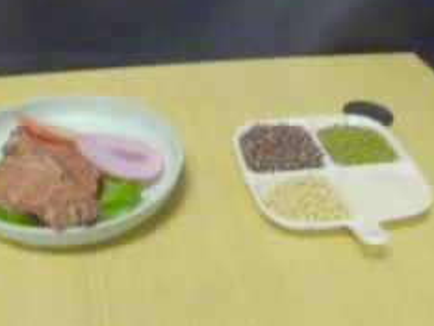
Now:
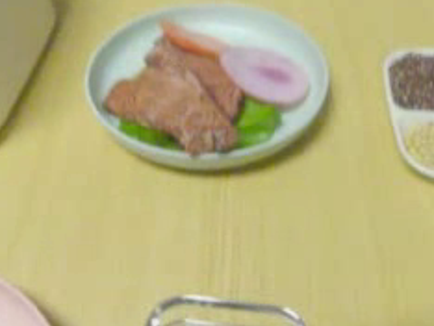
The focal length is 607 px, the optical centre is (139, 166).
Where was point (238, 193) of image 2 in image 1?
[106, 265]
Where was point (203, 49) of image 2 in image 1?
[58, 137]
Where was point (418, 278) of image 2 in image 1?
[300, 322]
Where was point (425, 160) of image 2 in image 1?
[285, 214]
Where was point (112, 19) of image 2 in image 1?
out of view
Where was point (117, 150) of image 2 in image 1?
out of view
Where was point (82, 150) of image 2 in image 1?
out of view
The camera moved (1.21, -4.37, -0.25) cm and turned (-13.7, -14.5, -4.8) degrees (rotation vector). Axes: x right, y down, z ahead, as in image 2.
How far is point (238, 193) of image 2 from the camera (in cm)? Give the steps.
Same point in image 1: (106, 265)
Lens distortion: too large to triangulate
Estimated depth: about 44.2 cm
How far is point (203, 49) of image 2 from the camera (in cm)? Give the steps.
Same point in image 1: (58, 137)
Lens distortion: too large to triangulate
Estimated depth: about 50.6 cm
